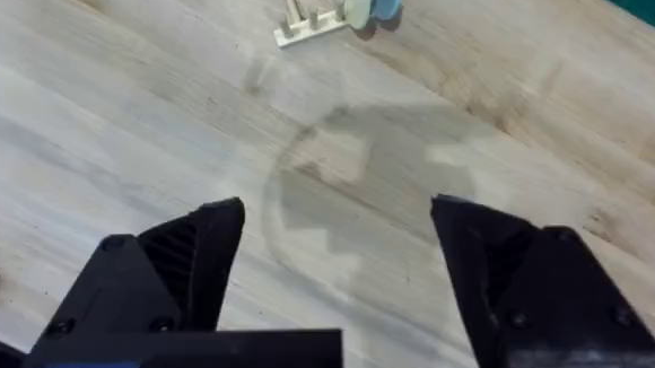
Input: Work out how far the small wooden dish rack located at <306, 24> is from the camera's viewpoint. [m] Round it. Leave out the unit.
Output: 0.39
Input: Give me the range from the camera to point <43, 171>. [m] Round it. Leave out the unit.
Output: 0.42
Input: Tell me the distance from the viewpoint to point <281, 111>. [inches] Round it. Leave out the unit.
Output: 16
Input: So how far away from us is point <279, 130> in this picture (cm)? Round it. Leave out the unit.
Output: 42
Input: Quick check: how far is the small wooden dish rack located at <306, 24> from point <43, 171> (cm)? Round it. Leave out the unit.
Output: 30
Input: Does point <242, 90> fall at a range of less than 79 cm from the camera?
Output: Yes.
